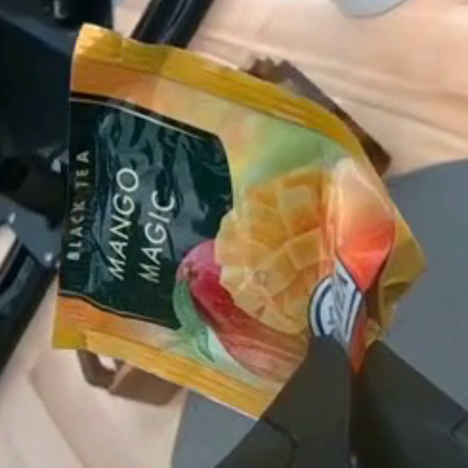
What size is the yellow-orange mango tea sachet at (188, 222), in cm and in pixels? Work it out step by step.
True size ~ 6.4 cm
Edge pixels: (69, 179), (398, 297)
Size in the image = sqrt((398 - 69)**2 + (297 - 179)**2) = 350 px
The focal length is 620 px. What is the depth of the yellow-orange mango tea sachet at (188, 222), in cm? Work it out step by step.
Depth = focal length * true size / size in the image = 620 * 6.4 / 350 = 11.3 cm
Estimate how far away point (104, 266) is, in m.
0.118
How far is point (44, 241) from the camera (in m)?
0.587
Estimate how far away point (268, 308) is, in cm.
10.9
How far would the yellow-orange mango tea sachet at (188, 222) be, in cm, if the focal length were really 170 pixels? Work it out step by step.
Depth = focal length * true size / size in the image = 170 * 6.4 / 350 = 3.1 cm
